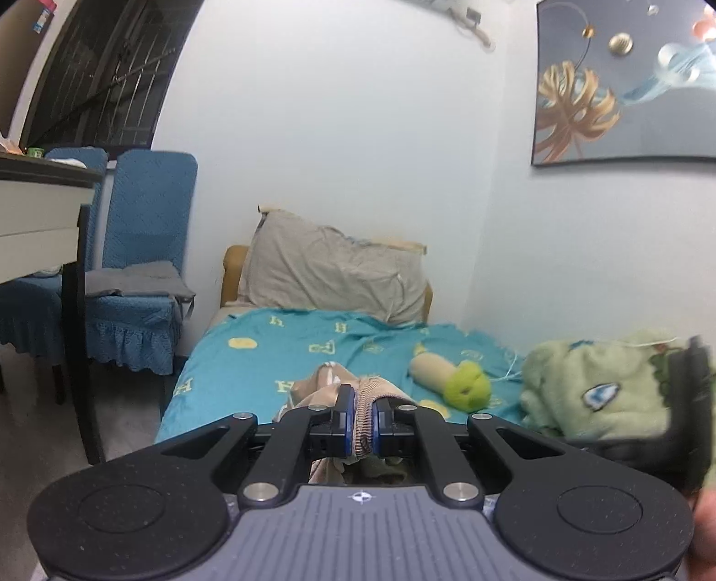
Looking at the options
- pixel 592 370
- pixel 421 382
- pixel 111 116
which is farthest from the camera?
pixel 111 116

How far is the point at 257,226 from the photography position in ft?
4.252

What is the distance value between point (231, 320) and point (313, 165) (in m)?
0.741

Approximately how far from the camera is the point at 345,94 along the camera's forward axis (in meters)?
1.288

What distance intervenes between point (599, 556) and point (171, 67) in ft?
5.619

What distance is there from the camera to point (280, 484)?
0.060 m

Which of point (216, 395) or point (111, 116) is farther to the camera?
point (111, 116)

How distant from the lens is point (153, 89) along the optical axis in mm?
1113

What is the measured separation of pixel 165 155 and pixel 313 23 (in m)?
0.870

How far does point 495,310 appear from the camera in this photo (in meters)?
1.405

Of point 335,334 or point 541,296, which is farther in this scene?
point 541,296

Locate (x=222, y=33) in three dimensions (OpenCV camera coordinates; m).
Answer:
(-0.595, -1.144, 1.092)

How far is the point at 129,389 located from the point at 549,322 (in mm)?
1612

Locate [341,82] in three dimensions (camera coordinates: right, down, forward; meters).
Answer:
(-0.073, -0.902, 1.272)

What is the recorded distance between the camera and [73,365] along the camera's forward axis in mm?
594

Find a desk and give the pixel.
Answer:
(34,211)

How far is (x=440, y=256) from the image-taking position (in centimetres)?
152.0

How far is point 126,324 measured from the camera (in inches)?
33.44
